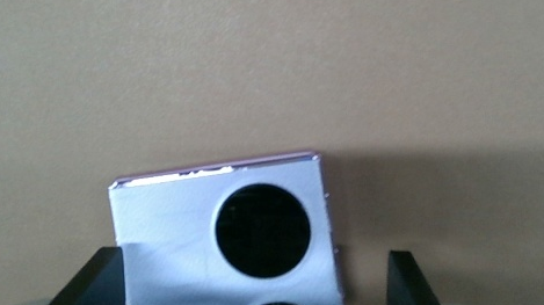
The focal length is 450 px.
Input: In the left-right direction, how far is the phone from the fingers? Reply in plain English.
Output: Maybe 0.008 m left.
